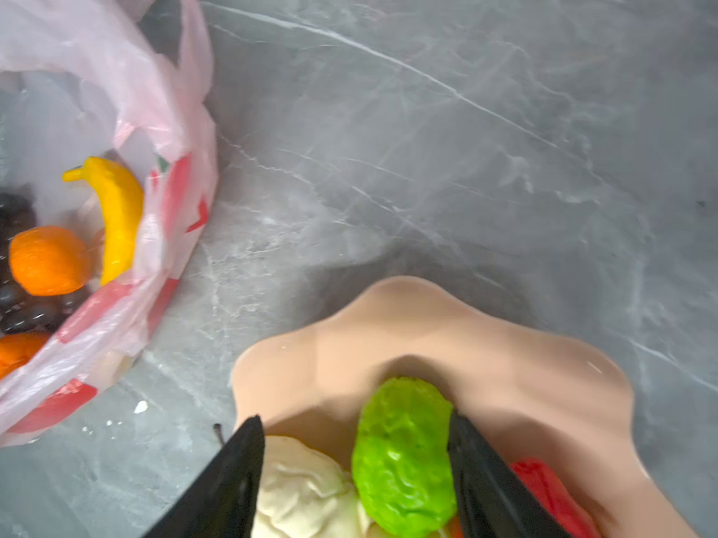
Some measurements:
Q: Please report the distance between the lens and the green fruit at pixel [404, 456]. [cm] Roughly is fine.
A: around 15 cm
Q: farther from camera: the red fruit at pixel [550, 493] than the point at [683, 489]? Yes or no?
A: no
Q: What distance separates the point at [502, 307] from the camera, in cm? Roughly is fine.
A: around 21 cm
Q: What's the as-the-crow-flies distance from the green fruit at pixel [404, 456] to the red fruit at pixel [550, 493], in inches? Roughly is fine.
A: around 3 in
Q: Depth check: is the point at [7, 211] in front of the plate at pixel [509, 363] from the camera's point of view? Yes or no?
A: no
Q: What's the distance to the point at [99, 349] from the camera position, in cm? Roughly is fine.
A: around 18 cm
